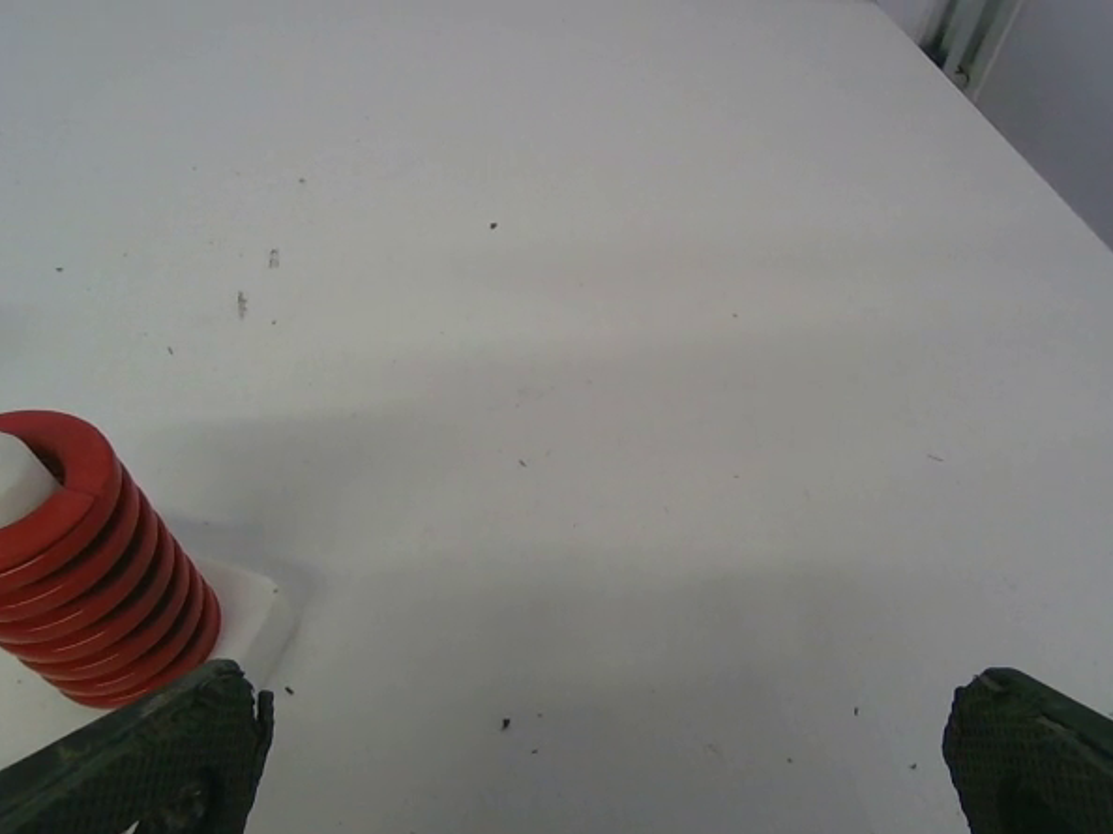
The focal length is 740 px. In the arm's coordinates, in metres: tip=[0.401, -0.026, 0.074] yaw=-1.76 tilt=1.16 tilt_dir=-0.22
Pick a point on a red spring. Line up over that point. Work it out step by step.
Red spring: at (102, 604)
Spot straight below the gripper: (577, 826)
Gap right in the picture ≈ -0.078 m
Gap up in the picture ≈ 0.019 m
Picture right, in the arm's axes = (cos(yaw), sin(yaw)) = (cos(-1.76), sin(-1.76)) = (-0.188, -0.982)
Picture up, in the arm's axes = (-sin(yaw), cos(yaw)) = (0.982, -0.188)
Move = gap right × picture right + gap up × picture up = -0.078 × (-0.188, -0.982) + 0.019 × (0.982, -0.188) = (0.033, 0.073) m
New position = tip + move = (0.401, -0.026) + (0.033, 0.073) = (0.434, 0.047) m
Length of the move = √(0.033² + 0.073²) = 0.080 m
Lined up already (within 0.02 m)? 0.080 ≥ 0.02, so no
